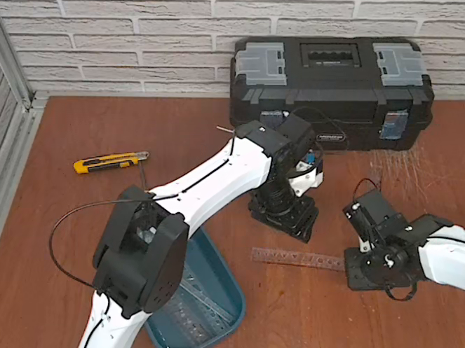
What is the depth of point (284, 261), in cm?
96.0
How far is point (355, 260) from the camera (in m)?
0.825
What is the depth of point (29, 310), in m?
0.902
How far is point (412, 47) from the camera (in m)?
1.082
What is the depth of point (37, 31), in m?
1.128
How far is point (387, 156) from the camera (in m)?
1.127
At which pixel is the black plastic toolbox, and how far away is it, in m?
(323, 92), 0.995 m
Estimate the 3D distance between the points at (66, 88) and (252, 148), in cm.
73.6
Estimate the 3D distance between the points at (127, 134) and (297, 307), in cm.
54.0
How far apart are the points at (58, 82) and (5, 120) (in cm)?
15.2
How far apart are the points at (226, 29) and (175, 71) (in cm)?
17.5
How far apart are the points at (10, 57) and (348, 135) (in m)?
0.776
